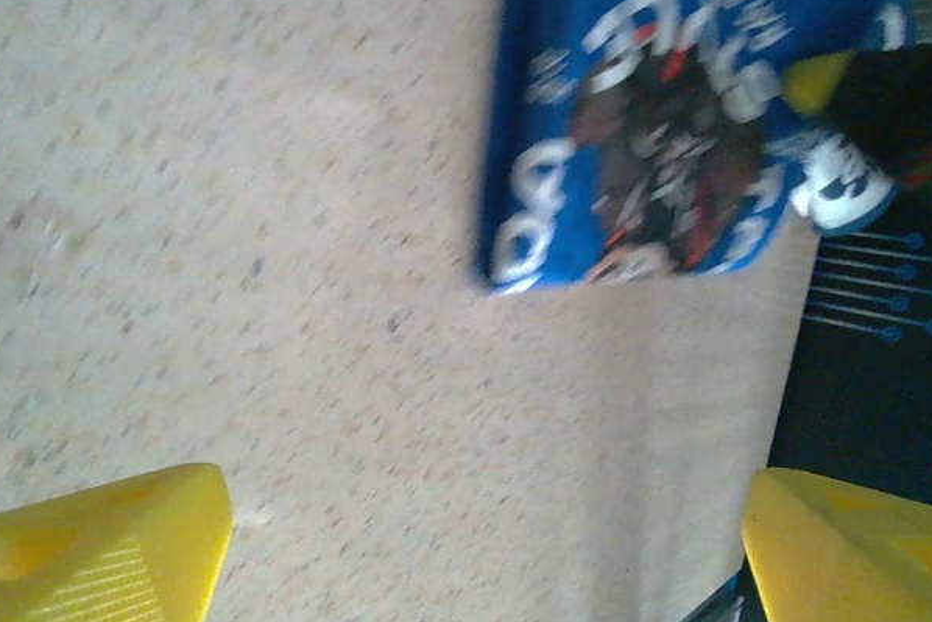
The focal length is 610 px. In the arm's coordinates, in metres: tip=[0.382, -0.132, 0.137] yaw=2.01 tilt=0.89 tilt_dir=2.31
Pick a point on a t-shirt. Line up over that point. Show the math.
T-shirt: at (664, 106)
Spot straight below the gripper: (156, 329)
Gap right in the picture ≈ 0.225 m
Gap up in the picture ≈ 0.065 m
Picture right, in the arm's axes = (cos(yaw), sin(yaw)) = (cos(2.01), sin(2.01)) = (-0.425, 0.905)
Picture up, in the arm's axes = (-sin(yaw), cos(yaw)) = (-0.905, -0.425)
Move = gap right × picture right + gap up × picture up = 0.225 × (-0.425, 0.905) + 0.065 × (-0.905, -0.425) = (-0.154, 0.176) m
Goal = tip + move = (0.382, -0.132) + (-0.154, 0.176) = (0.228, 0.044) m
Length of the move = √((-0.154)² + 0.176²) = 0.234 m
Already lined up (within 0.02 m)? 0.234 ≥ 0.02, so no
